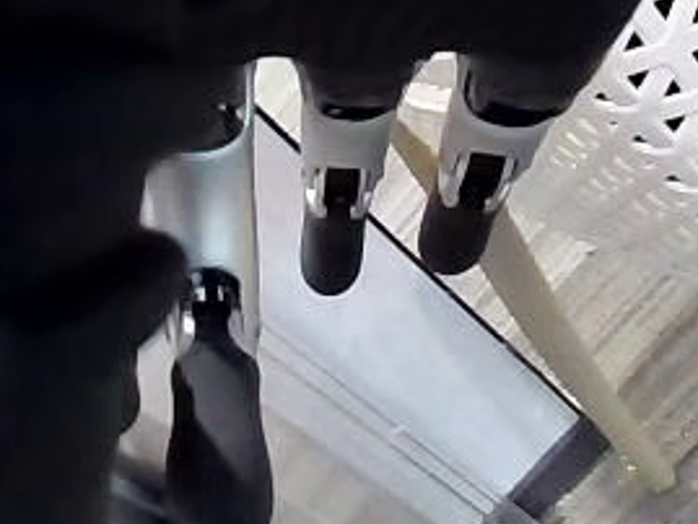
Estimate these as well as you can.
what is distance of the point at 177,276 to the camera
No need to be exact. I'd estimate 0.06 m.
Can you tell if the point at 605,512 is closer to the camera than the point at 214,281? No.
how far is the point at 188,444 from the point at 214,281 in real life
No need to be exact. About 0.03 m.
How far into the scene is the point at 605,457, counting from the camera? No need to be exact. The camera is 0.82 m from the point at 605,457.
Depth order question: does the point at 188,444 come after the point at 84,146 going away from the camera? Yes.
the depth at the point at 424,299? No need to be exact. The point at 424,299 sits about 0.73 m away.
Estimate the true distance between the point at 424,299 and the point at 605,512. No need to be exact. I'd say 0.30 m.
